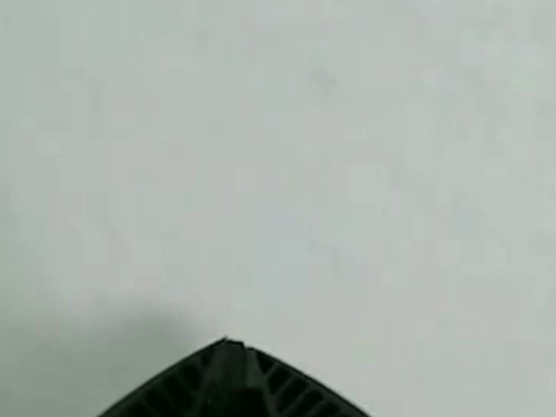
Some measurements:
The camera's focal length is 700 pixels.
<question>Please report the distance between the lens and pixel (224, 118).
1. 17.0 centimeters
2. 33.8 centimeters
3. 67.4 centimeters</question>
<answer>1</answer>
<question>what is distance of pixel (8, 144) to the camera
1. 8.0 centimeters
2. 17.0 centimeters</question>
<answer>2</answer>
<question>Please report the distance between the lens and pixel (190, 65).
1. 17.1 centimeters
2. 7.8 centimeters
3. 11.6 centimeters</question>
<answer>1</answer>
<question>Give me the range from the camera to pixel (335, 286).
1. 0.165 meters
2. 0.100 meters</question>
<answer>1</answer>
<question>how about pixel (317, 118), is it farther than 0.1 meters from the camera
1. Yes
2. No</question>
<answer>1</answer>
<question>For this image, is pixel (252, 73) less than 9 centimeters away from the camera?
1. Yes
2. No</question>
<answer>2</answer>
